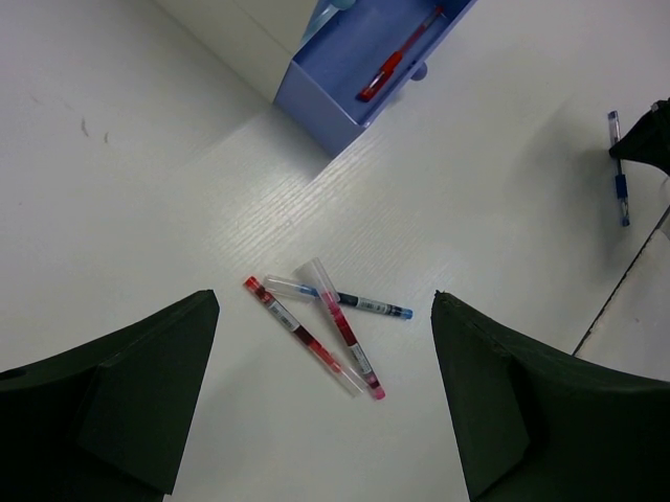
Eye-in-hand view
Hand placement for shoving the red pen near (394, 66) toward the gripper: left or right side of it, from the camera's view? right
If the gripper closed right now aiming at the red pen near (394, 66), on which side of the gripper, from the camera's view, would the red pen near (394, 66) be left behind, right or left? right
